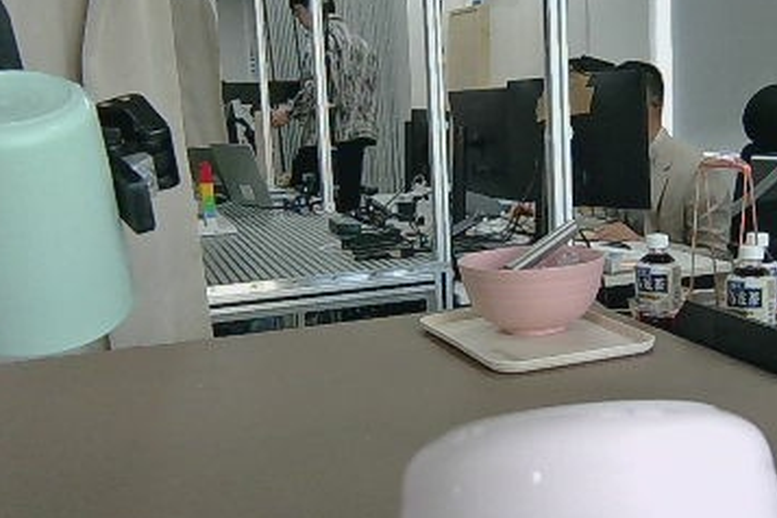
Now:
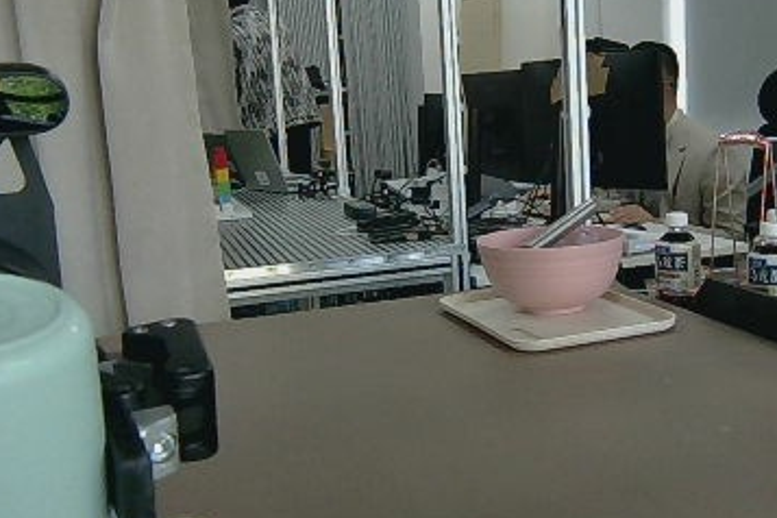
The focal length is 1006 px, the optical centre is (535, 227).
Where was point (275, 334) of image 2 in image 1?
[254, 353]
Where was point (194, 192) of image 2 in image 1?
[177, 209]
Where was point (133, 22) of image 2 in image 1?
[118, 39]
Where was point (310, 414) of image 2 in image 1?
[286, 436]
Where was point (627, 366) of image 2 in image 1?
[605, 389]
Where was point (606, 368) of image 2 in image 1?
[583, 391]
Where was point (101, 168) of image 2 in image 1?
hidden
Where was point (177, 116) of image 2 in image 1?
hidden
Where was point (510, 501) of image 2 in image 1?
out of view
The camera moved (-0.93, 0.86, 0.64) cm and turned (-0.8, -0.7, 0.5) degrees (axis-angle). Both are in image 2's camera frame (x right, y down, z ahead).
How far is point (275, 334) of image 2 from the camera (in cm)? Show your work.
Match in image 1: (254, 353)
Lens distortion: small
Without the rotation = (254, 353) rotated by (0.8, 0.7, -0.5) degrees = (269, 341)
Shift in y = 341 - 334 = 7 px, too small to triangulate
Depth ≈ 129.2 cm
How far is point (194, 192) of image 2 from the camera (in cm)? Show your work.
Match in image 1: (177, 209)
Lens distortion: small
Without the rotation = (177, 209) rotated by (0.8, 0.7, -0.5) degrees = (190, 198)
Shift in y = 198 - 192 = 6 px, too small to triangulate
Depth ≈ 189.7 cm
